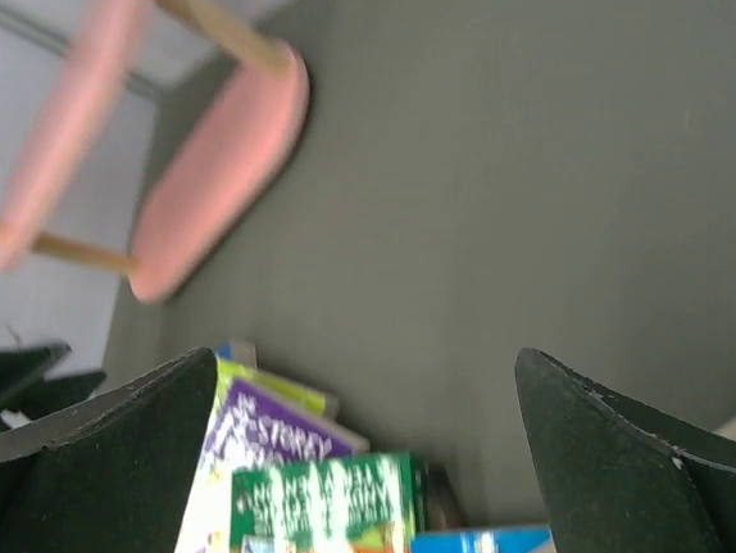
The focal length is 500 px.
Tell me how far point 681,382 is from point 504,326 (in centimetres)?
10.5

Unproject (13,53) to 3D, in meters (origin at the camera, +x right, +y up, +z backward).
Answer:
(-0.542, 0.341, -0.781)

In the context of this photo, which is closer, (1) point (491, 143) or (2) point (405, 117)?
(1) point (491, 143)

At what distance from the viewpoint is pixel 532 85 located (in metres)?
0.35

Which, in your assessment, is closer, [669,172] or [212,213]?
[669,172]

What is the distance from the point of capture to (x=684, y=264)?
10.09 inches

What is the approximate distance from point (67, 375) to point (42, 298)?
0.33 meters

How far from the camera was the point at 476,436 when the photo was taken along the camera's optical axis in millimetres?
314

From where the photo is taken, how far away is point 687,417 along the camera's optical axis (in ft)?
0.78

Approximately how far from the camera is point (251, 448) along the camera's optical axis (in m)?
0.38

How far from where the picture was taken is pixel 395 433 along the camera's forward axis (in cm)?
36.0

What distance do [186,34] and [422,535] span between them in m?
0.78

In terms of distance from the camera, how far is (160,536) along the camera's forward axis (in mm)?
109

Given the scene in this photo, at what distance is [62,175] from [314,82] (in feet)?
0.88

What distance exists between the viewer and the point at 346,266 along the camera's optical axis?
0.44 m

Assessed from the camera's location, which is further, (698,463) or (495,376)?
(495,376)

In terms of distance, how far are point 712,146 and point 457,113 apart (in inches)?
7.29

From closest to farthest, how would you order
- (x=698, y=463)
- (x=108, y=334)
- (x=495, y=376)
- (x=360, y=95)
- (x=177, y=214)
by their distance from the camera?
(x=698, y=463)
(x=495, y=376)
(x=360, y=95)
(x=177, y=214)
(x=108, y=334)

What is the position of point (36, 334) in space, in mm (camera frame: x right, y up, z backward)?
(-503, -88, -764)

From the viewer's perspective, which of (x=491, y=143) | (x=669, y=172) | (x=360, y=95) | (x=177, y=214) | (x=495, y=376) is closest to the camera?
(x=669, y=172)

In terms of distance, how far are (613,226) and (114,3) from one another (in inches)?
17.22

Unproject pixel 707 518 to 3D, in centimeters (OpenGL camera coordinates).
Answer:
(4.5, -3.2, -6.4)

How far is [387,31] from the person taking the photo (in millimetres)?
487
